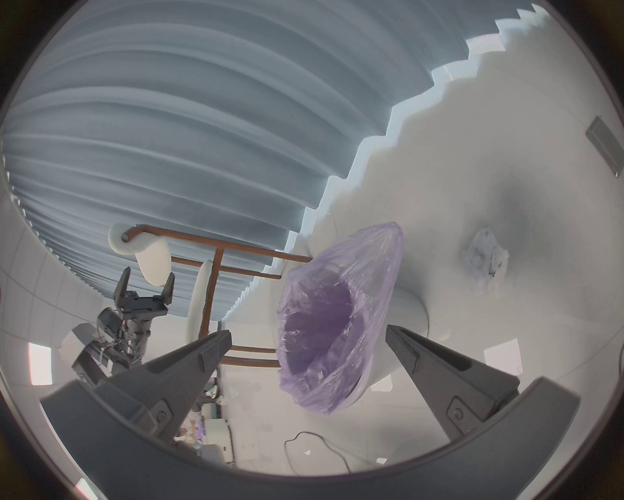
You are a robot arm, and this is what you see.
Of the surface at (394, 197) and the surface at (175, 183), the more distant from the viewpoint is the surface at (175, 183).
Relative to the camera, the surface at (191, 210) sits at a depth of 70 cm.
As the crow flies, the surface at (270, 330) to the surface at (453, 215) is 106 cm.
Of the surface at (318, 170) and the surface at (453, 215), the camera is farther from the surface at (318, 170).
The camera sees the surface at (251, 313) at a depth of 135 cm.
The surface at (270, 330) sits 99 cm from the camera.
The Euclidean distance from the surface at (318, 170) to the surface at (175, 183) measures 60 cm.
